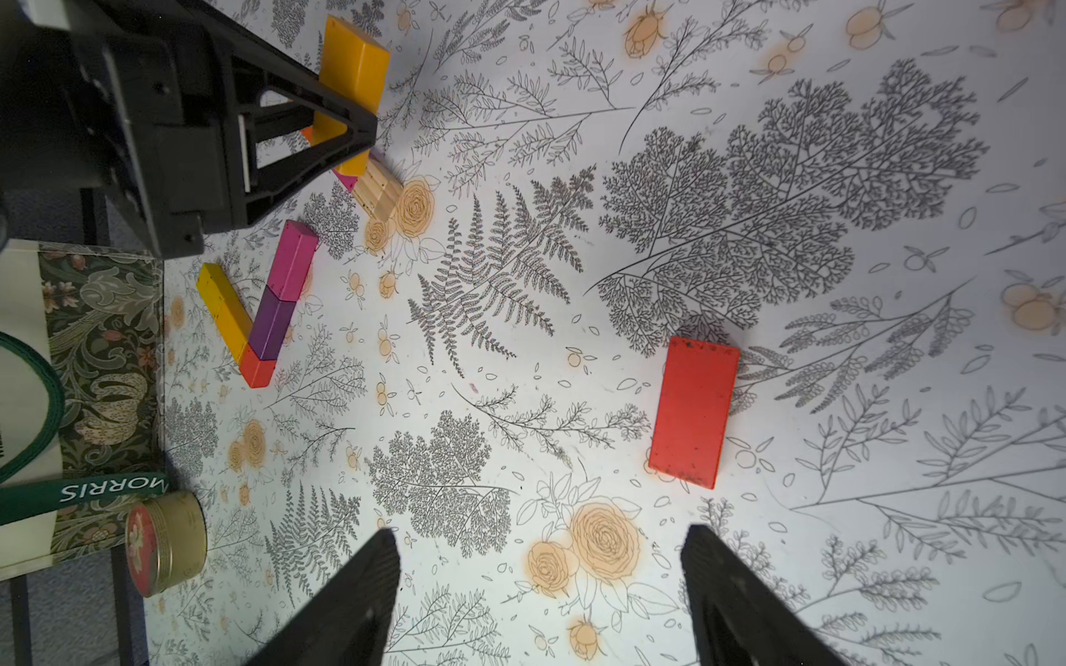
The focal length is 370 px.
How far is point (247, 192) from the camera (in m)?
0.147
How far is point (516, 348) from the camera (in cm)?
23.0
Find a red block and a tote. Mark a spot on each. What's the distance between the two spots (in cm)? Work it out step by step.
Red block: pixel (695, 412), depth: about 16.8 cm
Tote: pixel (97, 346), depth: about 43.1 cm
Gap across the image: about 58.1 cm
Depth gap = 43.1 - 16.8 = 26.3 cm
Straight-line distance = sqrt(gap across the image^2 + depth gap^2) = sqrt(58.1^2 + 26.3^2) = 63.8 cm
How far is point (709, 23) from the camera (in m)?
0.179
